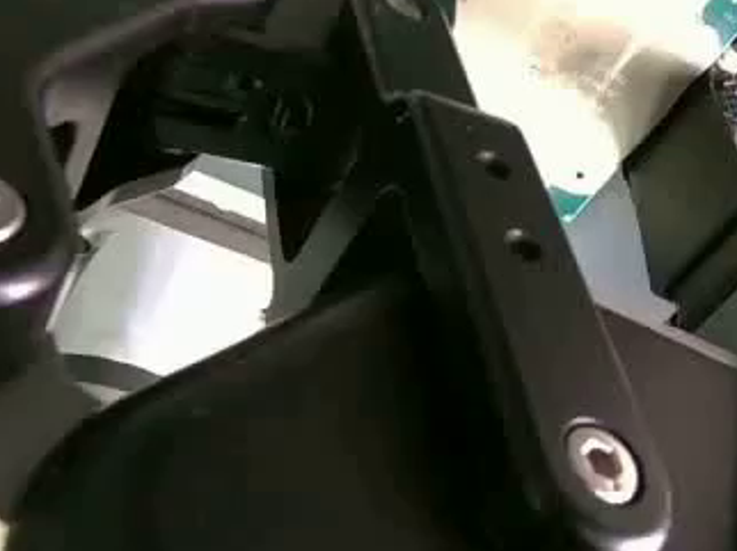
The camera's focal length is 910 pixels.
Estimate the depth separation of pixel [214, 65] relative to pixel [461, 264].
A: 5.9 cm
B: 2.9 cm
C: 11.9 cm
B
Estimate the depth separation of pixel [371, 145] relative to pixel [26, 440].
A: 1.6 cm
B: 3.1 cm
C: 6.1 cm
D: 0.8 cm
B
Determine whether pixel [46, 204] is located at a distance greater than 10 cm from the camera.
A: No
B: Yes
A
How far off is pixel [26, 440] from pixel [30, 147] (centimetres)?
2.2 cm
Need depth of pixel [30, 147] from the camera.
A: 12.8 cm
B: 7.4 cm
B
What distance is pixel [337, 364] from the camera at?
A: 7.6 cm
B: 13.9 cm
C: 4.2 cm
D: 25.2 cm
A
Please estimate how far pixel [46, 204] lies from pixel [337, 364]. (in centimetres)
2.5 cm
